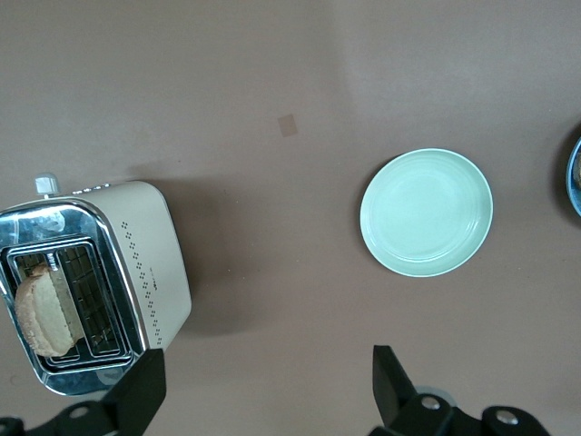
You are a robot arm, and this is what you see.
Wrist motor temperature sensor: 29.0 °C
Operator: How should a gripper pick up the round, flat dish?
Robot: Grip it gently by the rim and keep it level as it is lifted.
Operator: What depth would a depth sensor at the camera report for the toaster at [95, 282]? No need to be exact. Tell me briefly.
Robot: 42 cm from the camera.
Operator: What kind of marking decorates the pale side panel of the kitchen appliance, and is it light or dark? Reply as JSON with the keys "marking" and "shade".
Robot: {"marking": "rows of small dots or specks", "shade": "dark"}
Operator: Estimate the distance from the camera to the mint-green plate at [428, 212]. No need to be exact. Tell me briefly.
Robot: 55 cm from the camera.
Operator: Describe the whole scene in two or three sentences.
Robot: A white and chrome toaster with a slice of bread in one slot sits on the left of a plain greyish-beige surface, and an empty pale mint-green plate lies to the right. Part of a blue-rimmed object shows at the right edge. Two black gripper fingers reach in from the bottom of the view.
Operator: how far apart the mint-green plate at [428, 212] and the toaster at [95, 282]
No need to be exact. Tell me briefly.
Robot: About 47 cm, straight-line.
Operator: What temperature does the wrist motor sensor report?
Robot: The wrist motor sensor reports 29.0 °C.
